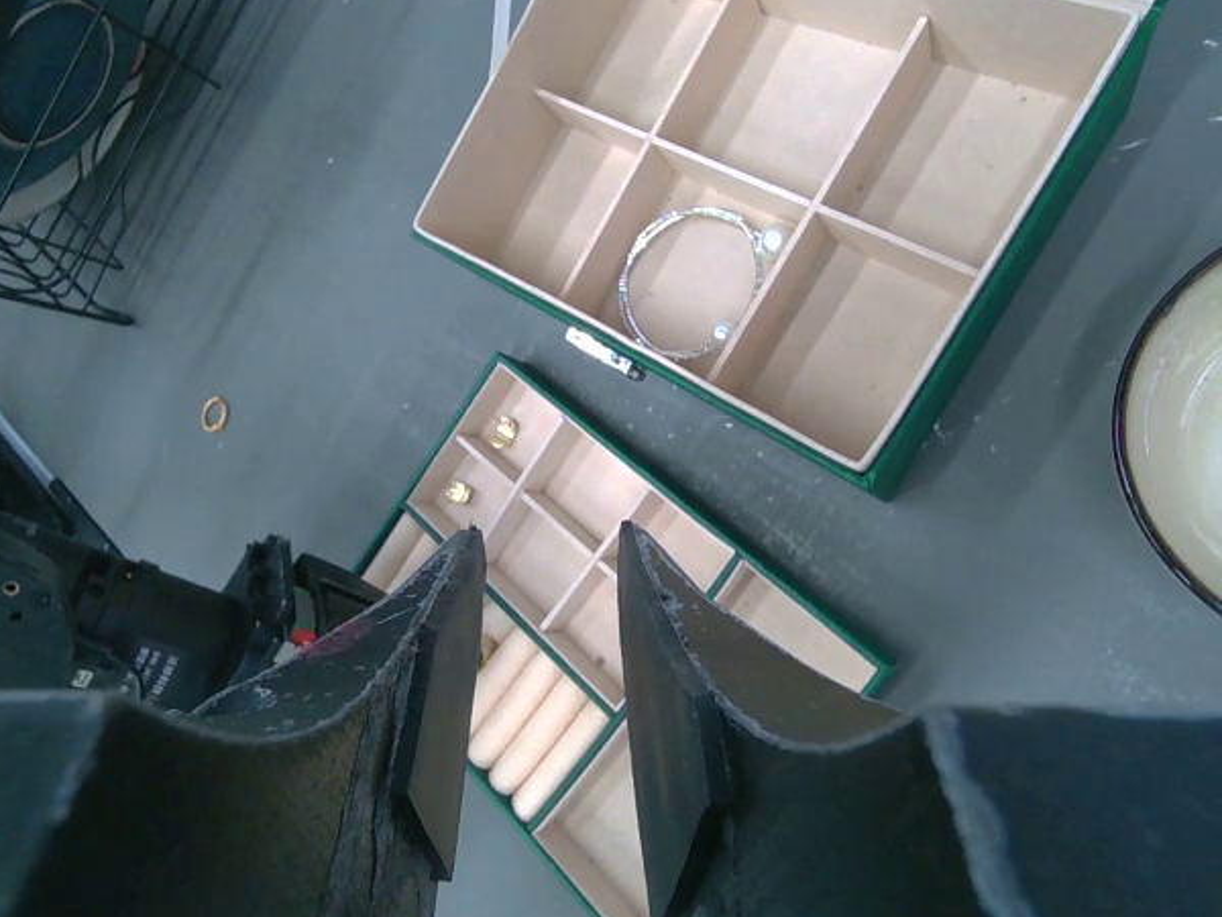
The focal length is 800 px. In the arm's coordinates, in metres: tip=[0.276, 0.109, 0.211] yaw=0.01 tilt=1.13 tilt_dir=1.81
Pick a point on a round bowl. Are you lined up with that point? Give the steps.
Round bowl: pixel (1170, 386)
Where the gripper would land, going straight down: (760, 577)
Error right in the picture: about 0.132 m
Error up in the picture: about 0.052 m
Picture right, in the arm's axes = (cos(yaw), sin(yaw)) = (cos(0.01), sin(0.01)) = (1.000, 0.010)
Picture up, in the arm's axes = (-sin(yaw), cos(yaw)) = (-0.010, 1.000)
Move = error right * picture right + error up * picture up = 0.132 * (1.000, 0.010) + 0.052 * (-0.010, 1.000) = (0.131, 0.053) m
Goal = tip + move = (0.276, 0.109) + (0.131, 0.053) = (0.407, 0.162) m
Length of the move = sqrt(0.131^2 + 0.053^2) = 0.141 m
Lined up (within 0.02 m)? 0.141 >= 0.02, so no
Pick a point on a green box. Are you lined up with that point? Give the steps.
Green box: pixel (844, 96)
Where the gripper would land, going straight down: (760, 577)
Error right in the picture: about 0.045 m
Error up in the picture: about 0.201 m
Picture right, in the arm's axes = (cos(yaw), sin(yaw)) = (cos(0.01), sin(0.01)) = (1.000, 0.010)
Picture up, in the arm's axes = (-sin(yaw), cos(yaw)) = (-0.010, 1.000)
Move = error right * picture right + error up * picture up = 0.045 * (1.000, 0.010) + 0.201 * (-0.010, 1.000) = (0.043, 0.201) m
Goal = tip + move = (0.276, 0.109) + (0.043, 0.201) = (0.319, 0.310) m
Length of the move = sqrt(0.043^2 + 0.201^2) = 0.206 m
Lined up (within 0.02 m)? 0.206 >= 0.02, so no
